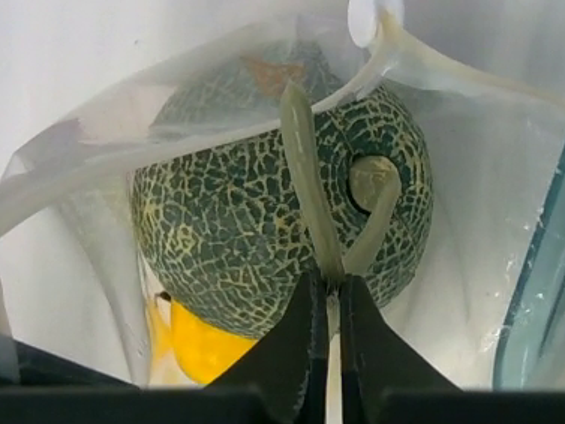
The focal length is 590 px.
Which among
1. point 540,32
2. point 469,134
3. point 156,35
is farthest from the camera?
point 156,35

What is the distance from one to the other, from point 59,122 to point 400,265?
0.354m

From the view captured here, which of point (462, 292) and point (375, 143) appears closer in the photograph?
point (375, 143)

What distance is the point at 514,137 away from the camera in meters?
0.276

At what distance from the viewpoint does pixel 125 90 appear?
420 mm

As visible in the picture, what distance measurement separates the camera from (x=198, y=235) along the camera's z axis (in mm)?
194

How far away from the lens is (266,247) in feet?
0.608

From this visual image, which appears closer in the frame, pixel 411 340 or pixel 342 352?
pixel 342 352

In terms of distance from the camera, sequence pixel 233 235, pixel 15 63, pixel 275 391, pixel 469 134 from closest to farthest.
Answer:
pixel 275 391 → pixel 233 235 → pixel 469 134 → pixel 15 63

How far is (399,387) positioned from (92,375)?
0.210 ft

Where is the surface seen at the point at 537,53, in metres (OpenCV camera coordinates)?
(0.114, -0.071, 0.252)

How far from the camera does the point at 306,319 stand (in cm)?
10.9

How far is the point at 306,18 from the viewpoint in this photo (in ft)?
1.073

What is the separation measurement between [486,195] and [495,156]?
2.0 cm

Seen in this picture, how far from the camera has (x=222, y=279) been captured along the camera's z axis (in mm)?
193

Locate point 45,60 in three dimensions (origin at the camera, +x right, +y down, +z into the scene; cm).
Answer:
(-19.3, -12.4, 49.9)

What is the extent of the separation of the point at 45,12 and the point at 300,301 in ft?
1.504

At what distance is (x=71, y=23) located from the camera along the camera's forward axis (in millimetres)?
473

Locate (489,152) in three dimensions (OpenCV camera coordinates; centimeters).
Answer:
(10.4, -3.0, 28.5)

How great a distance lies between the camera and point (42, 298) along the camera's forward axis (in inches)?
14.60

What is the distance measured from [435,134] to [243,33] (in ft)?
0.430

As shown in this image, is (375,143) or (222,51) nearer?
(375,143)

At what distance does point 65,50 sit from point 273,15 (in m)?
0.214
